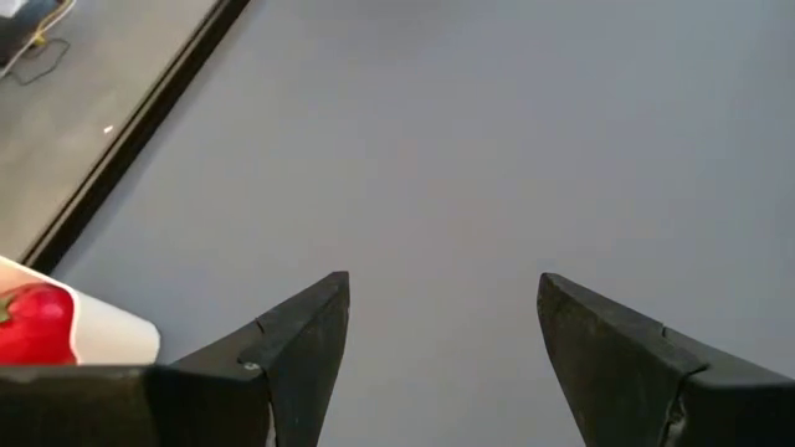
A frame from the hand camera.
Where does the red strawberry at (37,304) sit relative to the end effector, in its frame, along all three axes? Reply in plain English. The gripper-frame move from the fingertips to the red strawberry at (37,304) is 247 millimetres to the left, 80 millimetres down and 129 millimetres forward.
